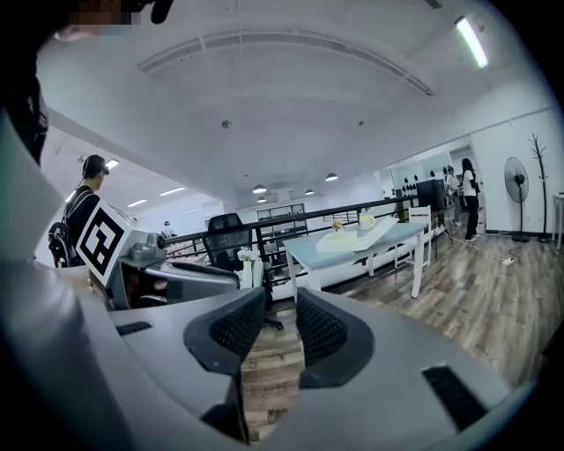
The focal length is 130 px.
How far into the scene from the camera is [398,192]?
386.6 centimetres

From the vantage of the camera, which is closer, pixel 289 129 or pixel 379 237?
pixel 379 237

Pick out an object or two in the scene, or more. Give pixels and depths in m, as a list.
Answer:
- desk (352, 250): 0.716 m

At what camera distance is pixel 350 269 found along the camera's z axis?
72.70 inches

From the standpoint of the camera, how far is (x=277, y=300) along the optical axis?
1.52 metres

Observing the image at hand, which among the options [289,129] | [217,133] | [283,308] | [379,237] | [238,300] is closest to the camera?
[238,300]

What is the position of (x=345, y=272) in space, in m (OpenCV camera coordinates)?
(0.952, 0.756, 1.816)

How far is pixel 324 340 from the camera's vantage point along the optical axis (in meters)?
0.07

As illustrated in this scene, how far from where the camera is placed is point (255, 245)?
1.59 meters

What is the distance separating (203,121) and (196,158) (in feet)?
3.31

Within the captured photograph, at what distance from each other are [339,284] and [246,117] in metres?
3.42

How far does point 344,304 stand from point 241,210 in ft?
25.76

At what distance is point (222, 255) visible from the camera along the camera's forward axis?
4.144 feet

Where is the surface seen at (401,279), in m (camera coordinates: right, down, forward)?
(1.535, 0.742, 1.296)

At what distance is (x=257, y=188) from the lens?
192.62 inches

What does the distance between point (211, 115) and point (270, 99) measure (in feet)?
3.72

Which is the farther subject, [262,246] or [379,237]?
[262,246]

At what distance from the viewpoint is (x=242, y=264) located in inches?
50.49
